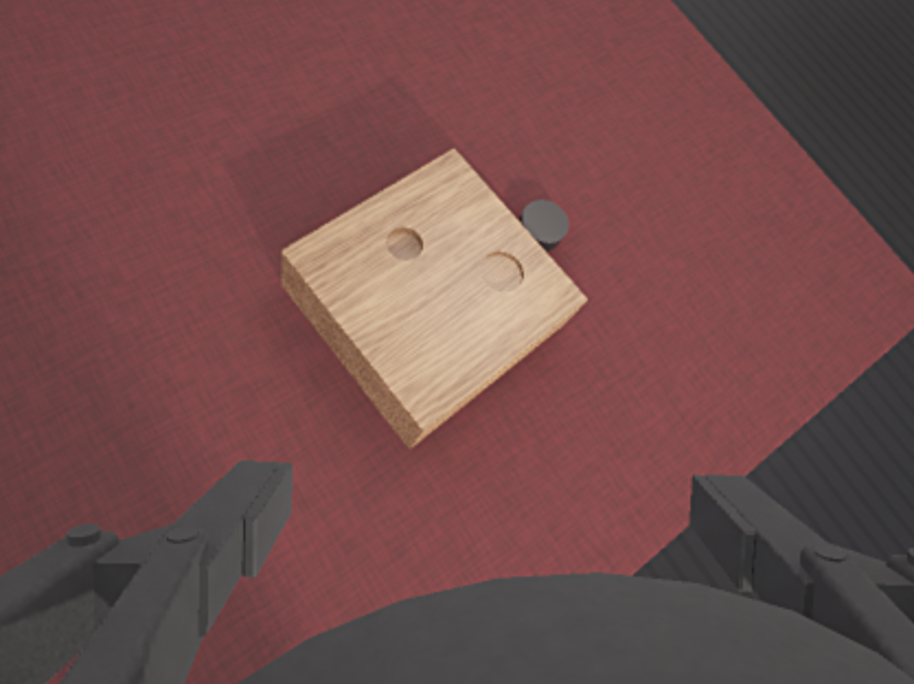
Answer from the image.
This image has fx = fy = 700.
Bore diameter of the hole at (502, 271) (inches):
1.2
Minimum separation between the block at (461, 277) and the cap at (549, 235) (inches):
1.0
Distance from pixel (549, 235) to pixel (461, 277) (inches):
4.4
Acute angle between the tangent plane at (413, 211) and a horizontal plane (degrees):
0
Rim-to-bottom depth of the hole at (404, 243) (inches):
0.3
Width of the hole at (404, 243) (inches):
1.0
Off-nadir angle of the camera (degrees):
23
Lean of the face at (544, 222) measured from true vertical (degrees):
90
